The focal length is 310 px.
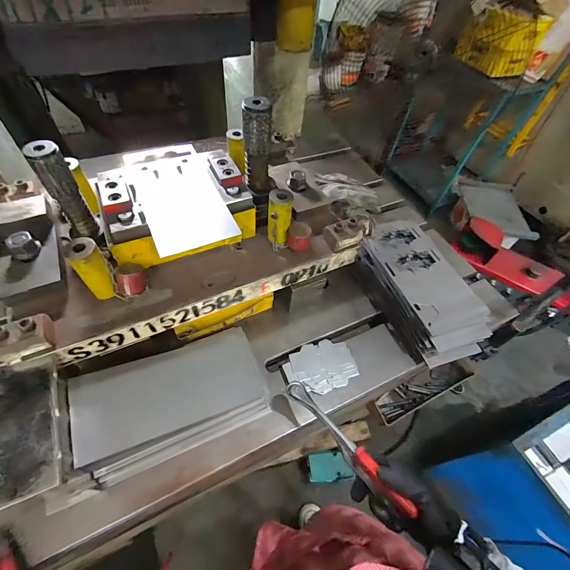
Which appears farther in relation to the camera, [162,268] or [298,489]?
[298,489]

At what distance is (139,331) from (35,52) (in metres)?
0.343

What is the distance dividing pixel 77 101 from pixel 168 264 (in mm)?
1897

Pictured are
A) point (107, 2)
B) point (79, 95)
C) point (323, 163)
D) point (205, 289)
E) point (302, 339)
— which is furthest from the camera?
point (79, 95)

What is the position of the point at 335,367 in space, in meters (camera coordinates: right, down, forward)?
(0.092, 0.149, 0.564)

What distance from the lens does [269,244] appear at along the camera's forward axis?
0.569m

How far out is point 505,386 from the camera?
1.757 m

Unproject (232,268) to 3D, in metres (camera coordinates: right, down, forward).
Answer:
(-0.090, -0.029, 0.534)

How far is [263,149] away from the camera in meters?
0.517

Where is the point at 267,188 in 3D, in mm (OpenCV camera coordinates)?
(-33, -186, 600)

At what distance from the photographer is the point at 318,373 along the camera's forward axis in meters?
0.556

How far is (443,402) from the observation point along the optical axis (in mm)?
1611

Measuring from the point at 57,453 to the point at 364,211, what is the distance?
0.743 m

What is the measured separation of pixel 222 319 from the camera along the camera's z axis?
0.569 m

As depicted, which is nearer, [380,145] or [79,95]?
[79,95]

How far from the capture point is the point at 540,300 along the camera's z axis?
0.757 meters

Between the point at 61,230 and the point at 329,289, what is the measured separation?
1.696 feet

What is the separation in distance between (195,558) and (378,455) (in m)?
0.768

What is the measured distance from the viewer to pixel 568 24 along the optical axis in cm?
173.4

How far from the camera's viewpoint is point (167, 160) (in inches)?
21.82

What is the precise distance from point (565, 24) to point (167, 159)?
2473mm

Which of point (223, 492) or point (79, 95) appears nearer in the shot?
point (223, 492)

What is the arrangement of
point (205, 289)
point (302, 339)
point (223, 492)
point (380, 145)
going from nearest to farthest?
1. point (205, 289)
2. point (302, 339)
3. point (223, 492)
4. point (380, 145)
